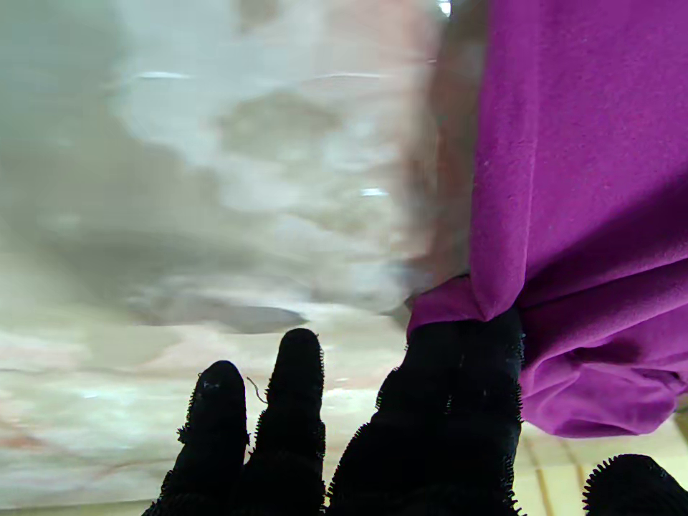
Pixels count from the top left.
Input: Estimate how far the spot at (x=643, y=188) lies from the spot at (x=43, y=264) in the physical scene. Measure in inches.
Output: About 6.8 in
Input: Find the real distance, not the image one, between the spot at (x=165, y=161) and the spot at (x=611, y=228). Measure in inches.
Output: About 4.7 in
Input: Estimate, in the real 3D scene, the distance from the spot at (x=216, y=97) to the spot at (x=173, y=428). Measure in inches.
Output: About 9.2 in
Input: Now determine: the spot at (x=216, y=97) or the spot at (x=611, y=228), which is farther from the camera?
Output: The spot at (x=611, y=228)
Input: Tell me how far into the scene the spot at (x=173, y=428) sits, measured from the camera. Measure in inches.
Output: About 9.9 in
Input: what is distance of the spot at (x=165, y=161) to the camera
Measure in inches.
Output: About 3.8 in
